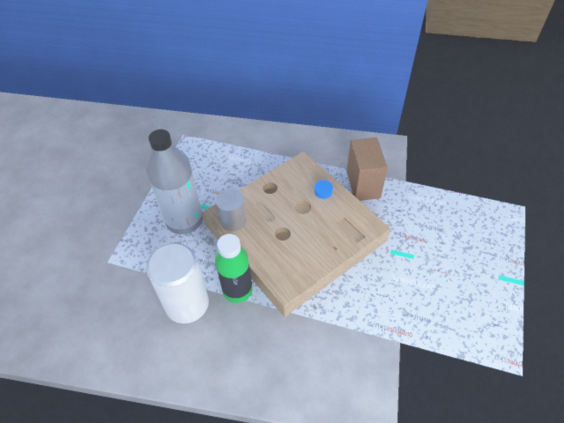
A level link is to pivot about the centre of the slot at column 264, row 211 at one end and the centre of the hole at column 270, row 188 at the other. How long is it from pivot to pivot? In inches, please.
2 in
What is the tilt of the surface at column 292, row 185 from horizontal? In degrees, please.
0°
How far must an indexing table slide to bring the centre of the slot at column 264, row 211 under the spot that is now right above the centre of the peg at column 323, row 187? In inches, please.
4 in
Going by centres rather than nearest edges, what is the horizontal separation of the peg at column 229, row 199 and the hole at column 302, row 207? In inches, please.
5 in
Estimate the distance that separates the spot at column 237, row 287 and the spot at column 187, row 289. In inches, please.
3 in
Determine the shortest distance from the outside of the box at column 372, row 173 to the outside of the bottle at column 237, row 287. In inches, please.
9 in
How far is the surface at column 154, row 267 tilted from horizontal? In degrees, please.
0°
